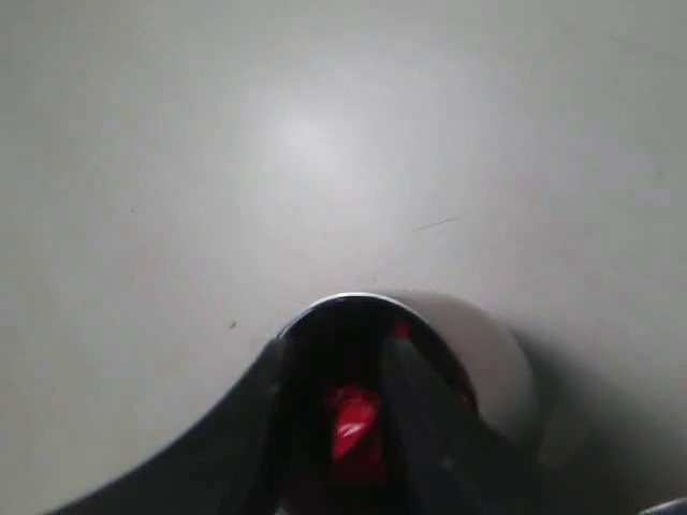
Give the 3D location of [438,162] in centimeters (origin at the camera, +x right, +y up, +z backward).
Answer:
(4.0, 3.0, -21.9)

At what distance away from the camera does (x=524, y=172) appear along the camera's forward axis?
200 millimetres

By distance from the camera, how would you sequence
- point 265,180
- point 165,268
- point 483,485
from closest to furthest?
point 483,485 < point 265,180 < point 165,268

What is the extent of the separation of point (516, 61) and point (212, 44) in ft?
0.576

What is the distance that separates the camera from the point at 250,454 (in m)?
0.073

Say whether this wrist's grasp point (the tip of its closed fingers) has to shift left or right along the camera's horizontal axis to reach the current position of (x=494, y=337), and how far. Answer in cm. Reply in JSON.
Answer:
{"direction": "right", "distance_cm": 4.6}

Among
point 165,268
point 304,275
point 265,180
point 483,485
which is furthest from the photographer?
point 165,268

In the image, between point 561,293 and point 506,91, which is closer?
point 561,293

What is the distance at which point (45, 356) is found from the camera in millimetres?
333

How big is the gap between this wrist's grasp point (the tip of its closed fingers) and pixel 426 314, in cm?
2.8

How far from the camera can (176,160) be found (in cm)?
30.3

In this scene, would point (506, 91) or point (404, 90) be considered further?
point (404, 90)

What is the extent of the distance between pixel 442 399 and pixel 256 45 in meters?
0.243

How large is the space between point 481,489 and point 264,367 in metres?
0.048

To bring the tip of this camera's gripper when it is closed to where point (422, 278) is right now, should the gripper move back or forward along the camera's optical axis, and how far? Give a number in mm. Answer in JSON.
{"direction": "forward", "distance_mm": 94}

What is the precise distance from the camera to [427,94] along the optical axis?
22.7 centimetres

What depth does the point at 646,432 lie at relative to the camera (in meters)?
0.167

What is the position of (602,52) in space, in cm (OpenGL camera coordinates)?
(9.4, 6.6, -19.3)

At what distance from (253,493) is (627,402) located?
14.6cm

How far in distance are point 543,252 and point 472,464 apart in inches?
5.34

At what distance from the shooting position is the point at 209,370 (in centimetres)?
26.3

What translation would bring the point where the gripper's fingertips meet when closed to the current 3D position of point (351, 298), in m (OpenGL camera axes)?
(0.003, 0.014, -0.025)

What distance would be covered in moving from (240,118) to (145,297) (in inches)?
4.44

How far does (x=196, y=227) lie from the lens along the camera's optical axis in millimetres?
285

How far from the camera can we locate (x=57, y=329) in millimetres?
332

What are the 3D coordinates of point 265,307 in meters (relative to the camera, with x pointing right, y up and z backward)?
(-0.036, -0.034, -0.252)

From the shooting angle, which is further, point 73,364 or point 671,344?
point 73,364
